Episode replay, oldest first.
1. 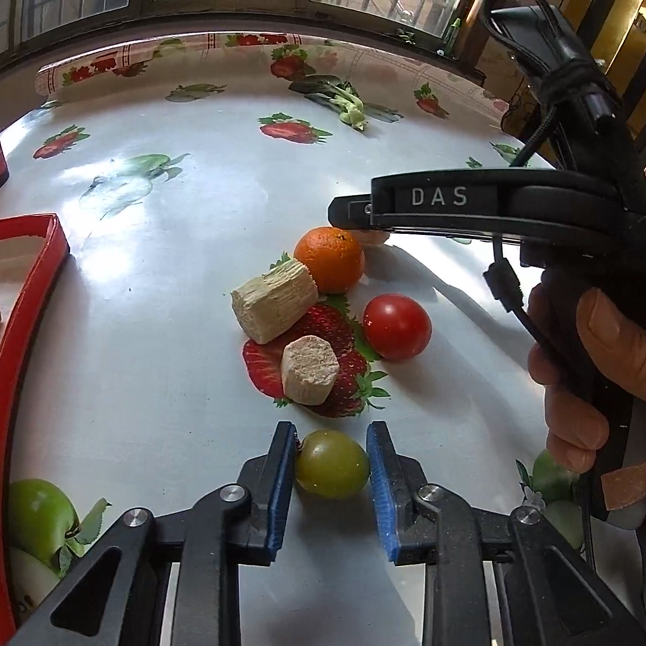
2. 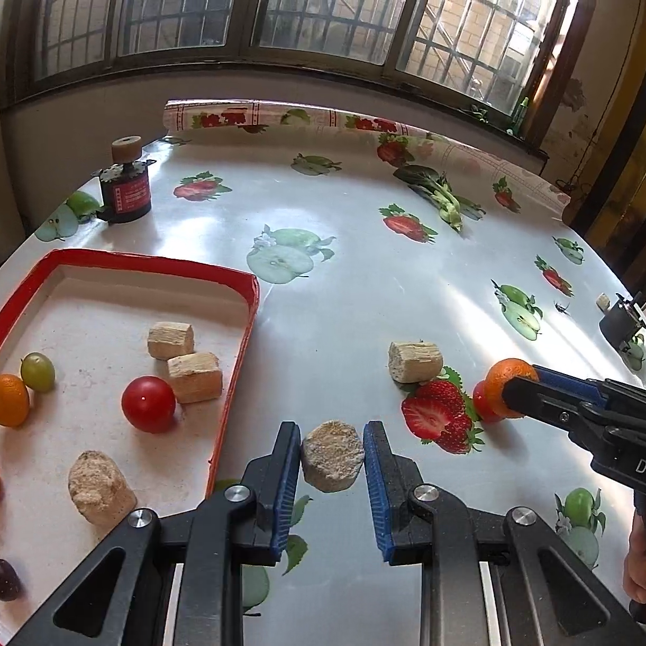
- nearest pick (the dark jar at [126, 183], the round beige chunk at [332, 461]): The round beige chunk.
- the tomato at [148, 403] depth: 15.4 centimetres.
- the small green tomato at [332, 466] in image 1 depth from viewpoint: 10.8 centimetres.
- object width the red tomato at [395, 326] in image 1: 3.1 centimetres.
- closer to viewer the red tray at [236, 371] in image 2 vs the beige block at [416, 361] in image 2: The red tray.
